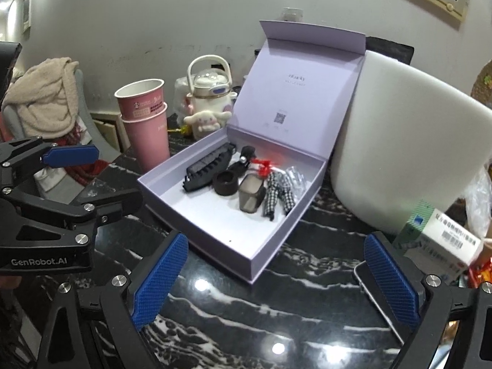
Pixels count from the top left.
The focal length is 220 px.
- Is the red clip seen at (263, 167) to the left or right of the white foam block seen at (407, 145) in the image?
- left
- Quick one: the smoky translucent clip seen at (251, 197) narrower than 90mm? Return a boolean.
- true
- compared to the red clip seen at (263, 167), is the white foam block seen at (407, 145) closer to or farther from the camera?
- closer
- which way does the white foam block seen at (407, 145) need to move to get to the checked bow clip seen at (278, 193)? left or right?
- left
